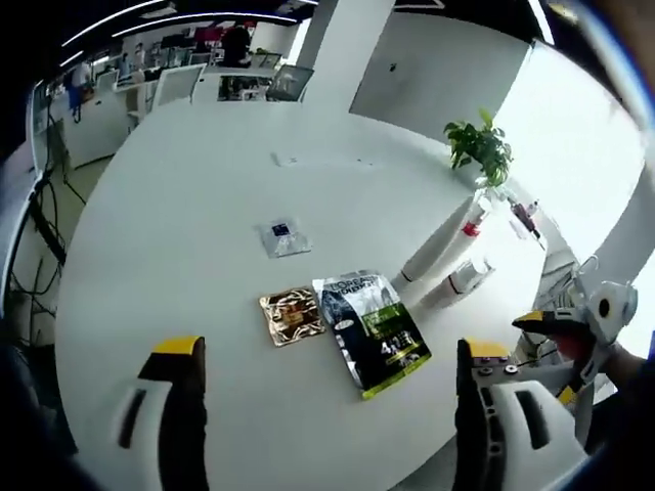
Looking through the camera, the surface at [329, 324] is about 9.4 inches away.
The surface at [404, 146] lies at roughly 33.2 inches from the camera.
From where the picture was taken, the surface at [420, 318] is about 11.0 inches away.
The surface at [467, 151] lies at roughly 29.7 inches from the camera.
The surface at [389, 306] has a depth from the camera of 11.0 inches.
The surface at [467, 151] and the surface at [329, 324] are 37.1 inches apart.
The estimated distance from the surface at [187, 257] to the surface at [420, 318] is 13.0 inches.
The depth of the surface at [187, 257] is 9.3 inches.
